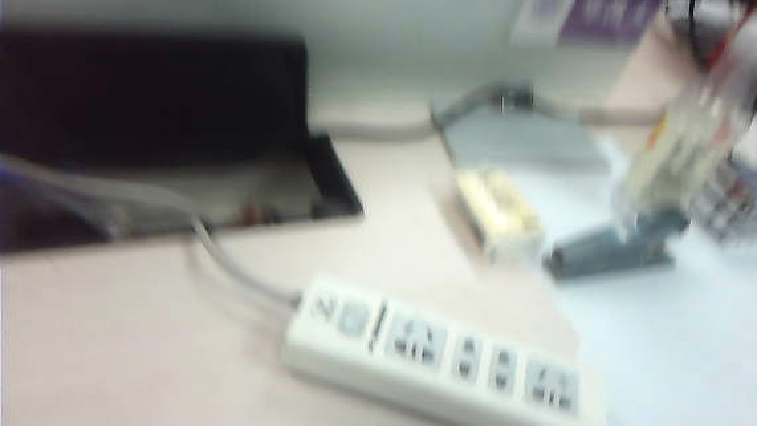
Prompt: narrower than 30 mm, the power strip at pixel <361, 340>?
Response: no

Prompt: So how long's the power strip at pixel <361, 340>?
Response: 193 mm

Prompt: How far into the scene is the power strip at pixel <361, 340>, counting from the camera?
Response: 350 mm

